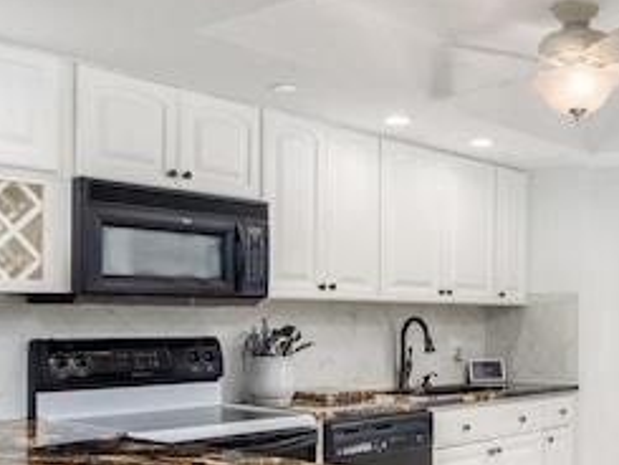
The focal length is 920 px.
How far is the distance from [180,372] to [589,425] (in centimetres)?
247

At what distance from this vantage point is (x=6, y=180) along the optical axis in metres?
2.98

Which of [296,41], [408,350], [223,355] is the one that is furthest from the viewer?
[408,350]

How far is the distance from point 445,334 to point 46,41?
2876 millimetres

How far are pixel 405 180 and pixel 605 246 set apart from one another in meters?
1.33

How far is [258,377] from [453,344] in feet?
5.22

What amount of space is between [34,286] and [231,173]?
941mm

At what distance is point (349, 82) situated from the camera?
3.46 metres

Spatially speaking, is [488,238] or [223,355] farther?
[488,238]

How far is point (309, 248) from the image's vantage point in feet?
13.1

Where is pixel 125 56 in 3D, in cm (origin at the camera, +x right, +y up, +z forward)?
(-60, 57, 313)

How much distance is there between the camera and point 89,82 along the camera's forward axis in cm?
320

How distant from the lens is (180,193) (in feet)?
11.2

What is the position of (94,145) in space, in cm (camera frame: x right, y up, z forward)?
(-71, 29, 320)

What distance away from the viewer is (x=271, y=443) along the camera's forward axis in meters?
3.22

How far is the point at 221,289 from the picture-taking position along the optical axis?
3.51 m

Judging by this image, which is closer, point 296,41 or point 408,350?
point 296,41

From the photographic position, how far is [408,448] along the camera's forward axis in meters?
3.80

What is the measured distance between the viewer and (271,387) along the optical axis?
12.8 feet

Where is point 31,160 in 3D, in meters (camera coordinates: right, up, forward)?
(-0.87, 0.22, 3.02)

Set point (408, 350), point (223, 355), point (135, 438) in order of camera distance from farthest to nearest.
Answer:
1. point (408, 350)
2. point (223, 355)
3. point (135, 438)

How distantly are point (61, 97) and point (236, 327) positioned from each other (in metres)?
1.33
